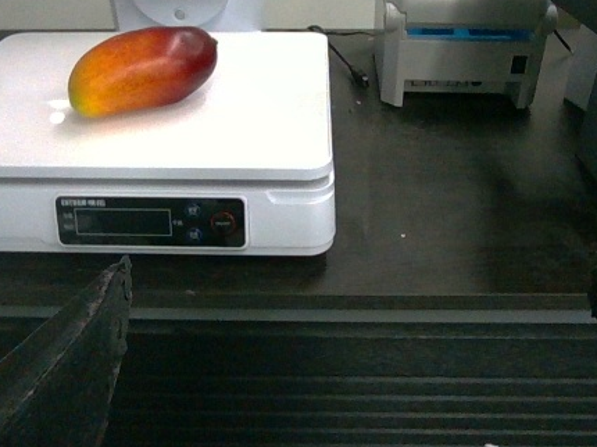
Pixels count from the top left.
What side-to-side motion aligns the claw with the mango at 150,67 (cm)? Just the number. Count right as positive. -12.7
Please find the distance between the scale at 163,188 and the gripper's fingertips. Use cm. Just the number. 29.8
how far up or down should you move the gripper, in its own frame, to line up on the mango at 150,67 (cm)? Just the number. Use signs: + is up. -8.5
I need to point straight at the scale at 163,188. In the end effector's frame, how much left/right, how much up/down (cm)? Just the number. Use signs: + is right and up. [-10.7, -14.2]
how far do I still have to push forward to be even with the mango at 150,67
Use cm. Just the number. 31.6
